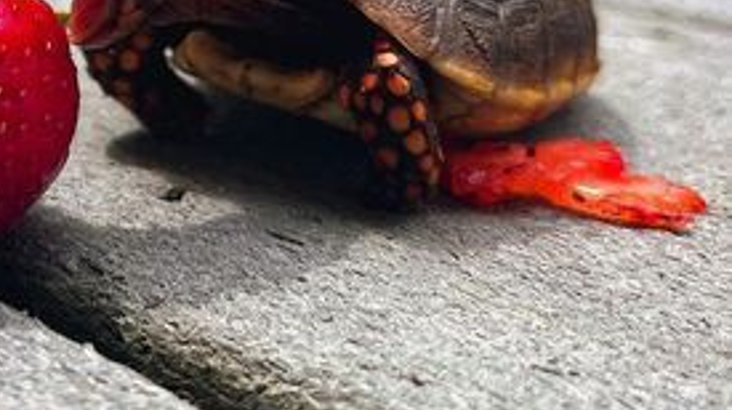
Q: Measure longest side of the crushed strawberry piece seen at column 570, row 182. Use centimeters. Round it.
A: 3 cm.
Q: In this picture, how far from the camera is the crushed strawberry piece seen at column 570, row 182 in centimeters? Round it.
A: 27 cm.
